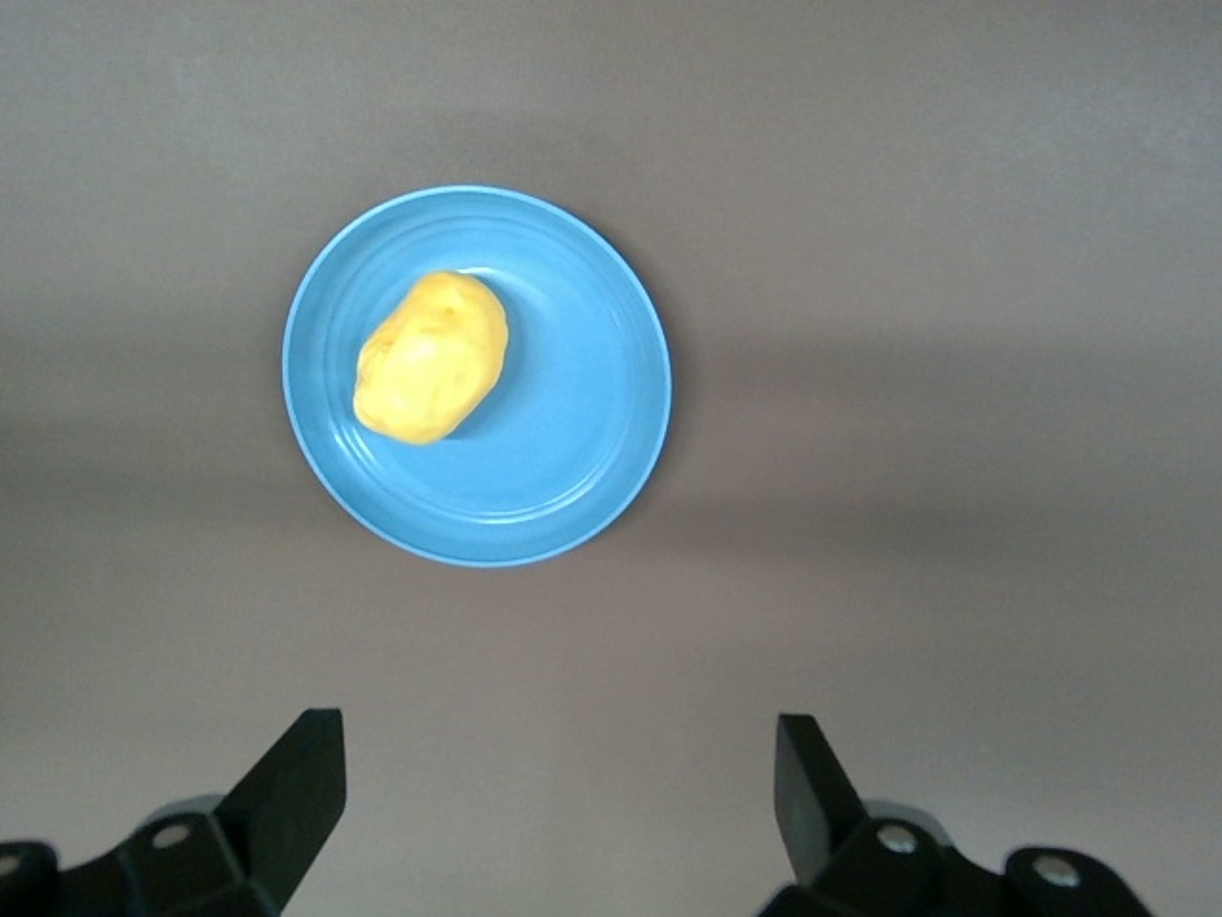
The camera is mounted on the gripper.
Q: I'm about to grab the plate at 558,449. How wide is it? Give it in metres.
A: roughly 0.200 meters
